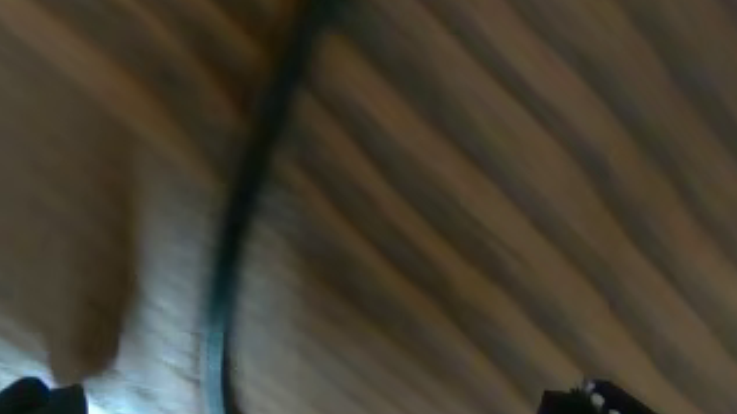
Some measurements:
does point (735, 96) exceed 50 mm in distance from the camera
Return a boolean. true
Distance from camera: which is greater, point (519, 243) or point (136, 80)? point (519, 243)
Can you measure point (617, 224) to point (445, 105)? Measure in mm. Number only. 34
